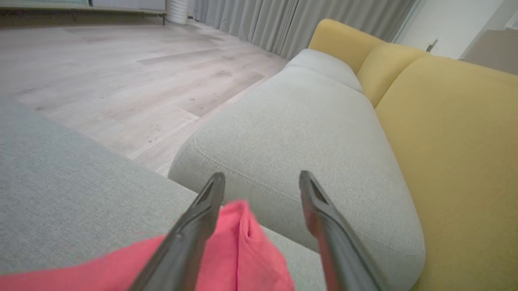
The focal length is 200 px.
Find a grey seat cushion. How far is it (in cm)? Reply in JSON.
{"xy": [301, 125], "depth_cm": 52.1}
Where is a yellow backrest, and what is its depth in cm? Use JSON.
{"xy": [446, 109], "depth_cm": 57.8}
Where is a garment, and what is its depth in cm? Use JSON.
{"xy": [243, 263], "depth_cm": 21.3}
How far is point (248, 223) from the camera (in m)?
0.263
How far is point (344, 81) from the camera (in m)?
1.273
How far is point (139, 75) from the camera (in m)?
1.233
